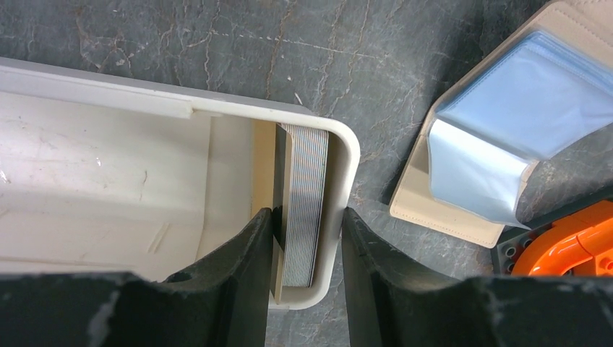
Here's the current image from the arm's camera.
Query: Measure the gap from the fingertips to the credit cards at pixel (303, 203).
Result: 2.3 cm
